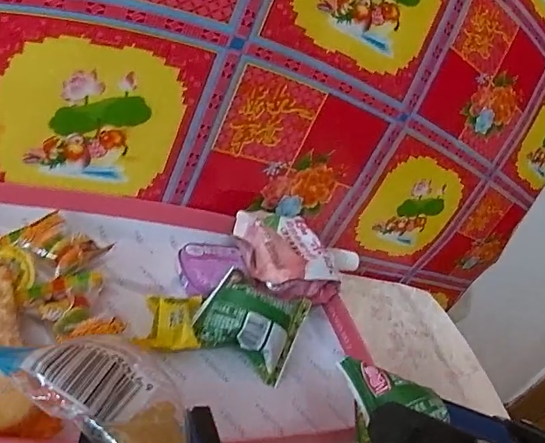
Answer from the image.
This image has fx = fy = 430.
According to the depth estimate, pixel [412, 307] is 42cm from the camera.
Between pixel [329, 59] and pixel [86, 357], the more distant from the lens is pixel [329, 59].
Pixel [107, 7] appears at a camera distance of 20cm.
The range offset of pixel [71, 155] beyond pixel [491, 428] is 8cm.
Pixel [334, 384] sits 27cm from the camera.
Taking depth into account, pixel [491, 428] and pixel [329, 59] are 23cm apart.
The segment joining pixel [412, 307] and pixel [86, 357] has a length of 38cm.
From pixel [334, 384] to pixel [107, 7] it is 27cm.
